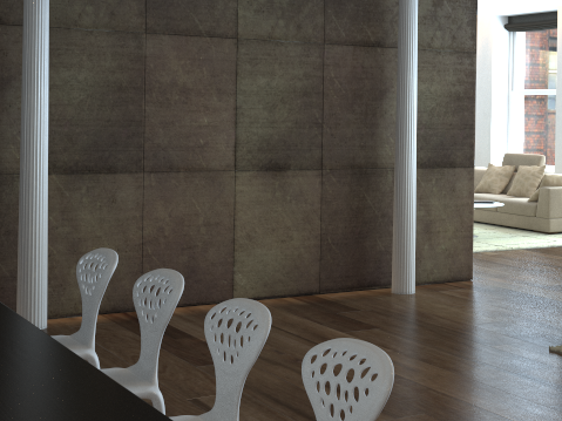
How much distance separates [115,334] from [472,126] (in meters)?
3.72

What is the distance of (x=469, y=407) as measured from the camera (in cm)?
520

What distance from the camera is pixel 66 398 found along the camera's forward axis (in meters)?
2.70

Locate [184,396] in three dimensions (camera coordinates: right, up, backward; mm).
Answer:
(-478, -938, -5450)

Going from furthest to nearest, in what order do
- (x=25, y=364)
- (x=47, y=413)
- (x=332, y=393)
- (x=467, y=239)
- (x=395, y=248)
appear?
(x=467, y=239), (x=395, y=248), (x=25, y=364), (x=332, y=393), (x=47, y=413)

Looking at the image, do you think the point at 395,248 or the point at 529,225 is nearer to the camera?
the point at 395,248

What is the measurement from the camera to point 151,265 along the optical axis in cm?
775

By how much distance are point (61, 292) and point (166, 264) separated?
0.77m

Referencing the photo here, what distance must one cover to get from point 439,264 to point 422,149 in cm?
101

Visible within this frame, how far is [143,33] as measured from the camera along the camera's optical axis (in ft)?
24.8

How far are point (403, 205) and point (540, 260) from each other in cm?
262

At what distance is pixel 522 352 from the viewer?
6.37m

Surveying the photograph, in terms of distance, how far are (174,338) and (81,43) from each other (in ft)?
7.09

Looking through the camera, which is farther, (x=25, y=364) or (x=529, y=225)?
(x=529, y=225)

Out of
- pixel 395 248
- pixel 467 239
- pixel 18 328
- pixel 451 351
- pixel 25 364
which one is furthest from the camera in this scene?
pixel 467 239

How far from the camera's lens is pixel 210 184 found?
790 centimetres

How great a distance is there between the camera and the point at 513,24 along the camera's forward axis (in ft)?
50.7

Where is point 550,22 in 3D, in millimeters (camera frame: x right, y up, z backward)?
(3900, 2709, -14632)

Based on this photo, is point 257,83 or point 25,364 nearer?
point 25,364

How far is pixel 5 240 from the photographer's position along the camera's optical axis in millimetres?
7261

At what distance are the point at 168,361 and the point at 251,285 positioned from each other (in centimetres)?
200

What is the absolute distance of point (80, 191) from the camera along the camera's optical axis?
24.5 feet

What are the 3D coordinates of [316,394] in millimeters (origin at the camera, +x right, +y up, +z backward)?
(99, -500, -2894)
